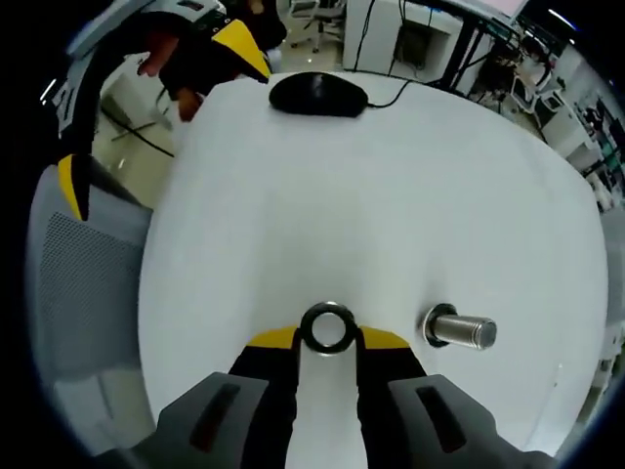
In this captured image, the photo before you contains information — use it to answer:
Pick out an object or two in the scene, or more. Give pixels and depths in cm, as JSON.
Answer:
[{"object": "washer", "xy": [327, 327], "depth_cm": 14.0}]

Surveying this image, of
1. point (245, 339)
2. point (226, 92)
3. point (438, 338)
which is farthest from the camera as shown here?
point (226, 92)

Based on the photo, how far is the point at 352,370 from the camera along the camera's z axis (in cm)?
13.0

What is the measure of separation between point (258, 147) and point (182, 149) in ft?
0.35

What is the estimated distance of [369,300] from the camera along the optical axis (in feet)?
0.47

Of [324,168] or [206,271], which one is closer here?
[206,271]

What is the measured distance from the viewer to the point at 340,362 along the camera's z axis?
132mm

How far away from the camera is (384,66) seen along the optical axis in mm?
1186

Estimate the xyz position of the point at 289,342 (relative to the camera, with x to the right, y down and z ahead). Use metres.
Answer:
(-0.014, 0.047, 0.085)

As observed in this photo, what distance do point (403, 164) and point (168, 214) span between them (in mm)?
238

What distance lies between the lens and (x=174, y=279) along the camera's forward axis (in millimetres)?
152

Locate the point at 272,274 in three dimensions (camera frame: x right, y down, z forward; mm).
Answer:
(-35, 27, 152)

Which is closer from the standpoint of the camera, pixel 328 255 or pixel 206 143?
pixel 328 255

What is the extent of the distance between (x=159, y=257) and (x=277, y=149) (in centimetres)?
15.9

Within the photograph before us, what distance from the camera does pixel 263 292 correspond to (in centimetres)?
14.8

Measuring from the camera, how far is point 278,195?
17.0cm

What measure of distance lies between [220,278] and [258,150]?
124 millimetres

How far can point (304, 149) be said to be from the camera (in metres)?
0.18
